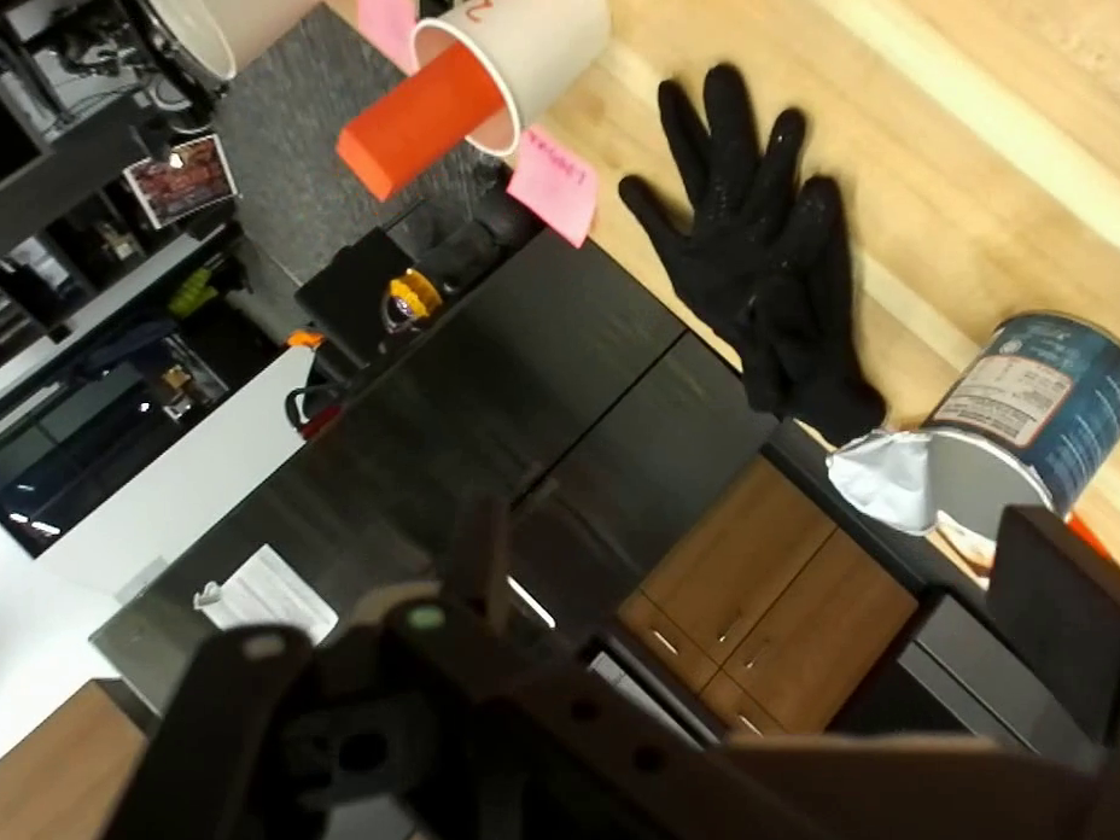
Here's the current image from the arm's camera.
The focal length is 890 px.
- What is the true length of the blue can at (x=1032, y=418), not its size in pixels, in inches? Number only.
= 4.3
